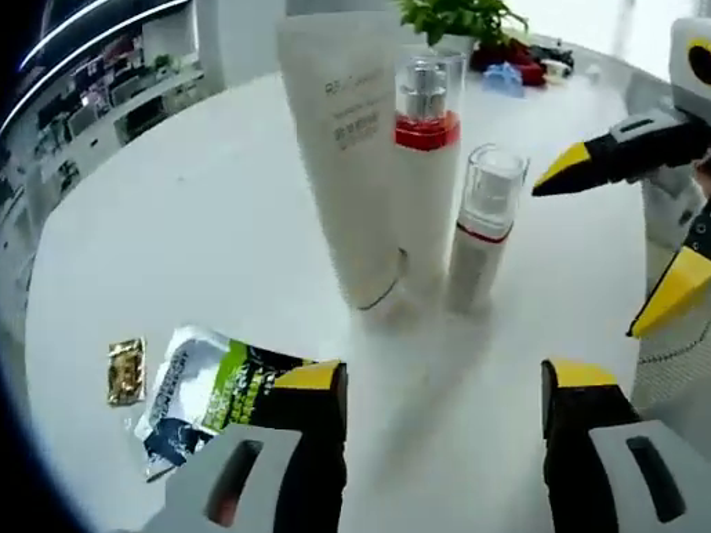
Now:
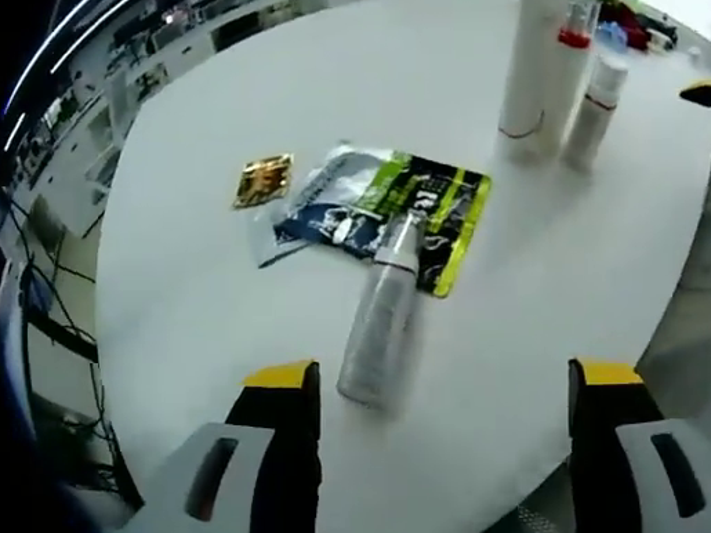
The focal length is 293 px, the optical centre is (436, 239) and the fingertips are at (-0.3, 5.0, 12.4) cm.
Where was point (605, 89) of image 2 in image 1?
[488, 211]
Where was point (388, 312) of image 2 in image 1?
out of view
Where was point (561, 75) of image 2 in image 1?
[418, 194]
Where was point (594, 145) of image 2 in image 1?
[485, 285]
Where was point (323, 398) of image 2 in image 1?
out of view
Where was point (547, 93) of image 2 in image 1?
[402, 226]
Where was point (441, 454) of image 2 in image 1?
out of view
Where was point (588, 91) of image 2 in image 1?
[462, 219]
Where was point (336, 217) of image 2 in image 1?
[188, 437]
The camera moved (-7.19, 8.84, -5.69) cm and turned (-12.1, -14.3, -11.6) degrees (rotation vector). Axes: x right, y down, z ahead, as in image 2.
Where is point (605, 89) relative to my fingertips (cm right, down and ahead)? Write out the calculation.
Same point in image 1: (488, 211)
Lens distortion: too large to triangulate
Estimated depth: about 18.6 cm
Right of the camera: about 13.8 cm
Down from the camera: about -12.3 cm
Offset = (right, down, depth) - fingertips = (13.8, -12.3, 18.6) - (-0.3, 5.0, 12.4) = (14.1, -17.3, 6.2) cm
If I closed now, would that point be between the fingertips? no
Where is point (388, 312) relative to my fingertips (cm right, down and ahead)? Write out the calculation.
Same point in image 1: out of view, so can't triangulate
Estimated depth: about 15.7 cm
Right of the camera = (x - centre x) * depth / focal length = (388 - 436) * 15.7 / 293 = -2.6 cm
Down from the camera = (y - centre y) * depth / focal length = (312 - 239) * 15.7 / 293 = 3.9 cm
Offset = (right, down, depth) - fingertips = (-2.6, 3.9, 15.7) - (-0.3, 5.0, 12.4) = (-2.3, -1.1, 3.3) cm
If I closed now, would that point be between the fingertips? no
